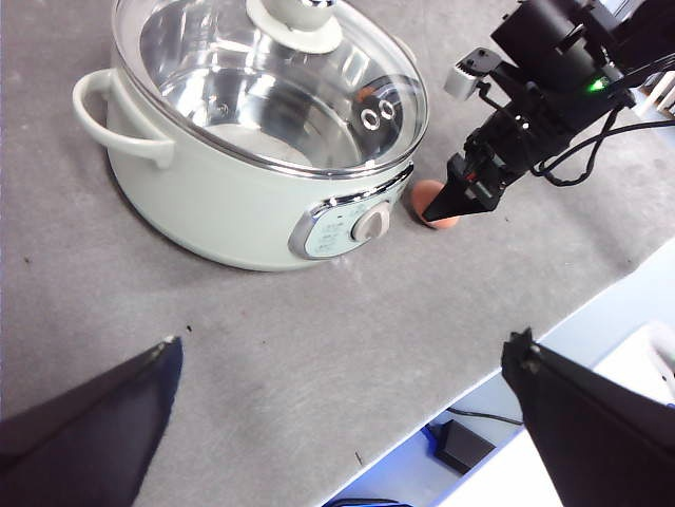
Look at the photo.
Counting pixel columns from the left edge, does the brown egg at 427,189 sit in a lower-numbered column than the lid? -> no
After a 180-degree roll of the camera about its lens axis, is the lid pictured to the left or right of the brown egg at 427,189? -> right
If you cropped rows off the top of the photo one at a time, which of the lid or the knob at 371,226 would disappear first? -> the lid
